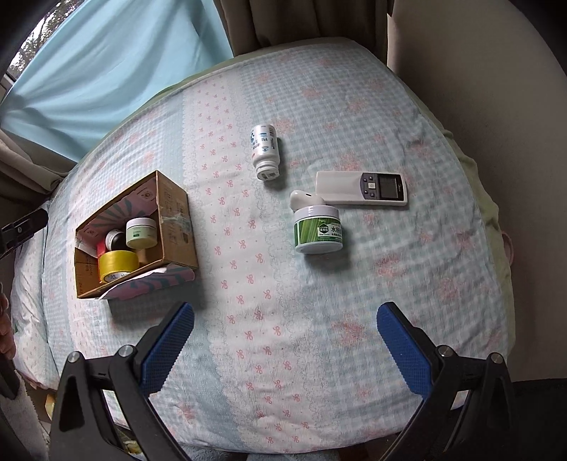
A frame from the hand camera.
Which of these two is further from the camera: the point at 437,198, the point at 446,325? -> point at 437,198
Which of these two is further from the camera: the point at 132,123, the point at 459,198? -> point at 132,123
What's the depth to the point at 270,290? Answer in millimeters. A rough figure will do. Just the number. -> 340
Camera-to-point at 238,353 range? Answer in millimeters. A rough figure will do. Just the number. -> 323
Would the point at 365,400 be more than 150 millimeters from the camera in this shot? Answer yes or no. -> Yes
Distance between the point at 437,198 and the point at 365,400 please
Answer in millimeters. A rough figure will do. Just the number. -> 362
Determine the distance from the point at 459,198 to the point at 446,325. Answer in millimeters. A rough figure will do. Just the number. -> 228
